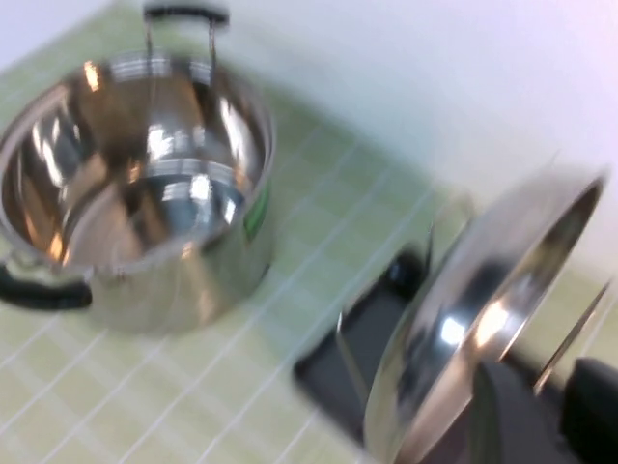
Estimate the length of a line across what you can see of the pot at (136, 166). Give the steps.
True size ≈ 25.3 cm
Edge pixels: (137, 53), (137, 332)
Apparent size = 332 - 53 = 279 px
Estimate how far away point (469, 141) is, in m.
0.559
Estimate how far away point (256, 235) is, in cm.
48.0
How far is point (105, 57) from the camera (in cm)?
77.1
